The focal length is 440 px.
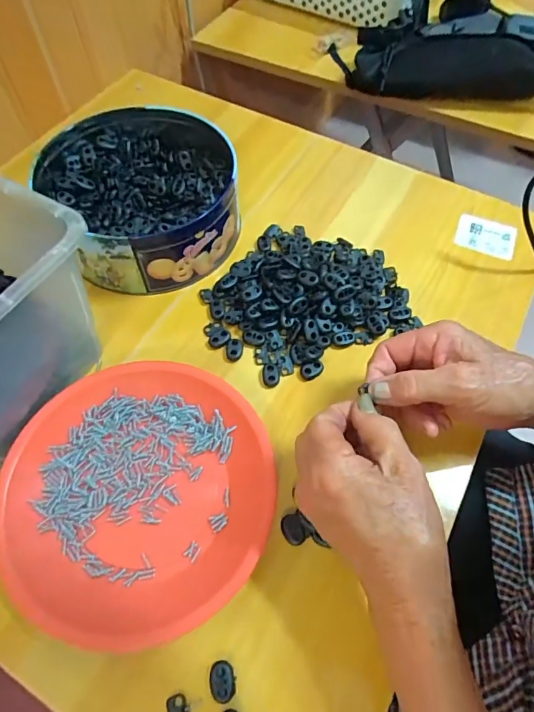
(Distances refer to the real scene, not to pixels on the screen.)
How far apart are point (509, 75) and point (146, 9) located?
50.2 centimetres

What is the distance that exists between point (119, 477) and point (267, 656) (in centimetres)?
16.1

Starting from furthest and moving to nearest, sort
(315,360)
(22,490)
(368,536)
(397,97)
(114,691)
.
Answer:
(397,97) > (315,360) > (22,490) > (114,691) > (368,536)

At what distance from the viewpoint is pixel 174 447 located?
0.347m

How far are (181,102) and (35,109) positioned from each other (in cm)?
18.7

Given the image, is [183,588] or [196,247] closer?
[183,588]

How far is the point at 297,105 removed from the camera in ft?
3.786

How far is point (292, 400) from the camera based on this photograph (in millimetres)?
375

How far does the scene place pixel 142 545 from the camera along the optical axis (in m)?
0.313

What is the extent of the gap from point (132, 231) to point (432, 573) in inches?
14.70

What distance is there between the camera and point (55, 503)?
12.73 inches

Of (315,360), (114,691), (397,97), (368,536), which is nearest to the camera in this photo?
(368,536)

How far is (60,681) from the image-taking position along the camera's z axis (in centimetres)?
27.2

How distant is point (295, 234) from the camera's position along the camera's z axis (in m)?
0.461

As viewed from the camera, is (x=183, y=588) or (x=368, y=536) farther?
(x=183, y=588)

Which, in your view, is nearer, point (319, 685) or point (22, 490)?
point (319, 685)

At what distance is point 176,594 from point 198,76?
78.6 cm

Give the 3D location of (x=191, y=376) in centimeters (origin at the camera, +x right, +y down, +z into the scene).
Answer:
(-6.2, 1.7, 35.8)

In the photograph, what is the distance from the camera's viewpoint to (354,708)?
0.877 feet

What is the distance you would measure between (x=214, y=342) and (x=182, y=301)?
61 mm

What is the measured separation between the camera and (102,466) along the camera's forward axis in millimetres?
338

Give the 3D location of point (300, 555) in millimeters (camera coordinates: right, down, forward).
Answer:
(24, 142, 312)

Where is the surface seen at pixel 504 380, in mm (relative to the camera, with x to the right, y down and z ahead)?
(155, 16, 285)
